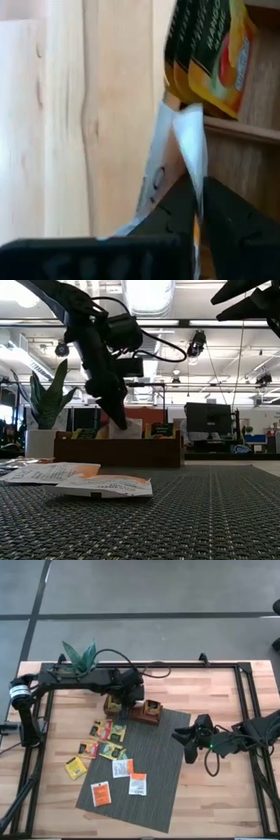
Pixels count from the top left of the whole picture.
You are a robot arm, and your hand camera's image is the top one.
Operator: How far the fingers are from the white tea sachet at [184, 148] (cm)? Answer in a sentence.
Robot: The gap between the jaw tips and the white tea sachet at [184, 148] is about 2.3 cm.
